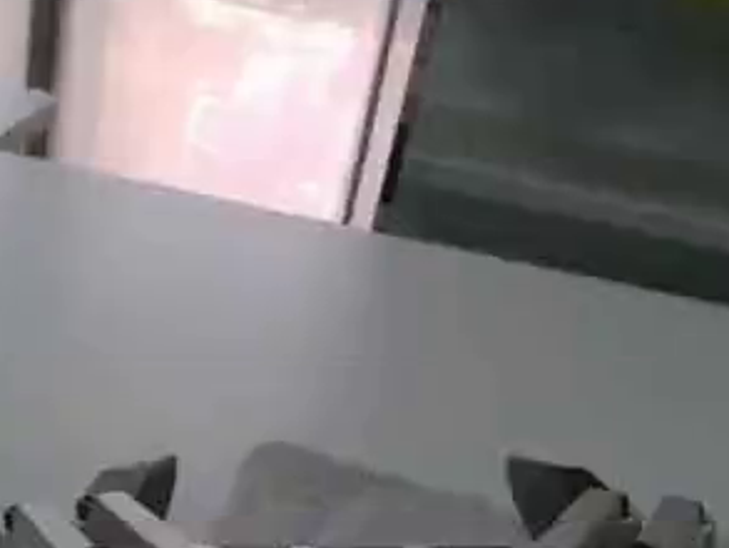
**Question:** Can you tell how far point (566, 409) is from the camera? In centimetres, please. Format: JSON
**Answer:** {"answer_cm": 43.5}

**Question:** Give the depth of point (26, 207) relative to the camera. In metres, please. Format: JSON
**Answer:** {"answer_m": 0.509}

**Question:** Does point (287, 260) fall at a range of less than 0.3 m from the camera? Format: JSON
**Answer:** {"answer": false}

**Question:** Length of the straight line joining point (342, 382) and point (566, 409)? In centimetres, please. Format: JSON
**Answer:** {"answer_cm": 12.0}

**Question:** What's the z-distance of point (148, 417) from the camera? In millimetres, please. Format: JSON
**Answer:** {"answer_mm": 339}

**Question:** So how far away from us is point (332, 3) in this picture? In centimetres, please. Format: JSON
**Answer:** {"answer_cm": 164.3}

